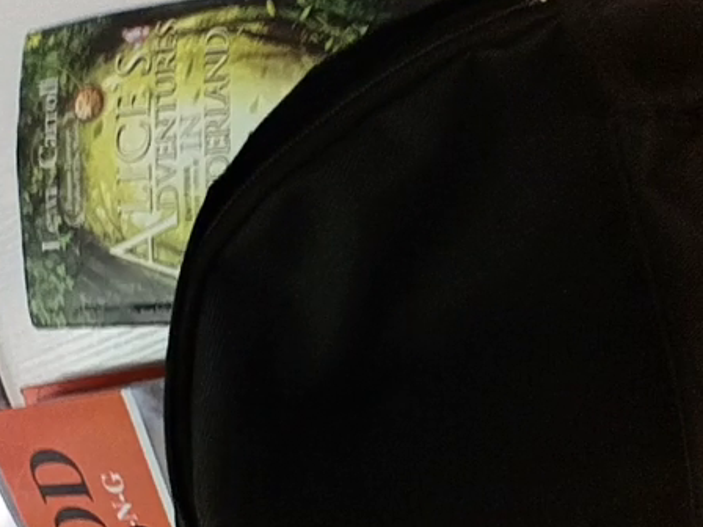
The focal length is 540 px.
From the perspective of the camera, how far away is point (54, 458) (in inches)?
8.53

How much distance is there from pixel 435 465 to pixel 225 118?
0.570 feet

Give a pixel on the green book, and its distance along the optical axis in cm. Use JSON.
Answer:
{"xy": [131, 143], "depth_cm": 23.3}

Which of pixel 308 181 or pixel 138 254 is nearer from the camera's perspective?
pixel 308 181

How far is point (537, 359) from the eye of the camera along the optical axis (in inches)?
8.22

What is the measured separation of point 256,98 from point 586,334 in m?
0.17

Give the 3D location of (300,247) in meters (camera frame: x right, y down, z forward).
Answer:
(-0.019, -0.006, 0.201)

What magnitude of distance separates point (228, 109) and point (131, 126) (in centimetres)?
4.8

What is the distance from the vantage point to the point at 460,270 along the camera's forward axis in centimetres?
20.8

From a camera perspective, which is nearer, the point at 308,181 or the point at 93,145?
the point at 308,181

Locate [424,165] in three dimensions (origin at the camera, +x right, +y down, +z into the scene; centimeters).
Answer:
(2.7, -3.7, 20.0)

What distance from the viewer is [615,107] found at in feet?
0.67

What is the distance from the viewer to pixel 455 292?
0.21 m

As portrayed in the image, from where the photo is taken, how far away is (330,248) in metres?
0.20

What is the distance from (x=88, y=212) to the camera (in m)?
0.23

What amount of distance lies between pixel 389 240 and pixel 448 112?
5.4 cm

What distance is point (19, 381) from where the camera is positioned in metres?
0.25
